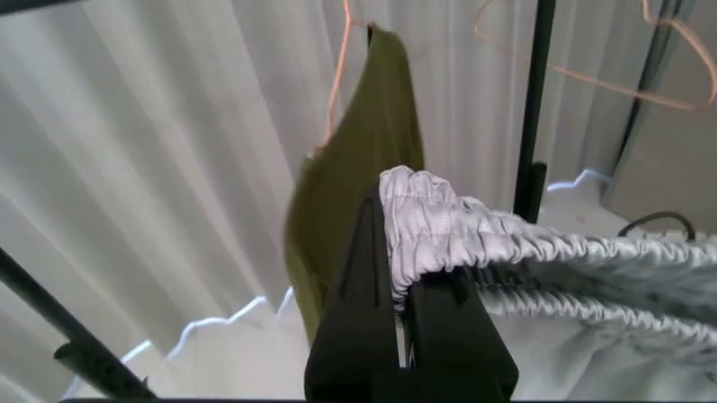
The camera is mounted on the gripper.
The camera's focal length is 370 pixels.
From this vantage point, how far off is point (x=336, y=78)?
Answer:
101.9 centimeters
Between point (x=80, y=171) and point (x=466, y=120), what's closest to the camera?
Answer:
point (x=80, y=171)
Less than 59 centimeters between the lens and point (x=46, y=105)? Answer yes or no.
Answer:
no
I'd like to know the distance between point (x=21, y=366) and point (x=466, y=120).
Answer:
167.5 centimeters
Let me know whether point (x=21, y=366) is farther from the camera than 200 centimeters. Answer yes or no.
Answer:
no
